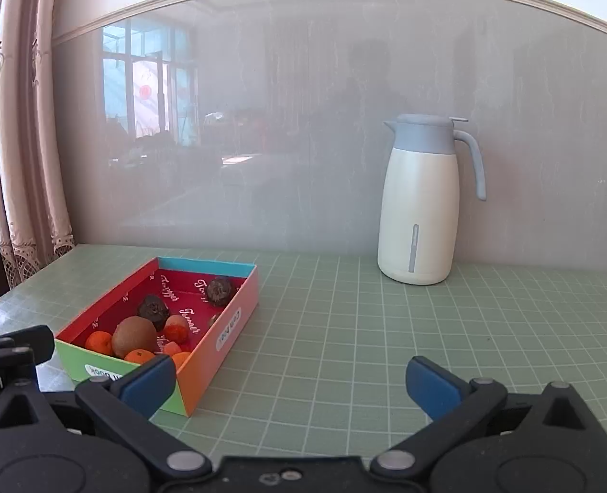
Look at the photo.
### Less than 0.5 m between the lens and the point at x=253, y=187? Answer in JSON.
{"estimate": false}

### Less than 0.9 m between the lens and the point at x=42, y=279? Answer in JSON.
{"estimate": true}

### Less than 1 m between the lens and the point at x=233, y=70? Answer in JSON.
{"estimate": true}

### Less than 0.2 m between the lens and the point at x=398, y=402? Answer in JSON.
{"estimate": false}

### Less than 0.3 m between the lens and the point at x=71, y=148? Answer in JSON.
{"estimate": false}

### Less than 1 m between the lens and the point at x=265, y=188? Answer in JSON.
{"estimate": true}

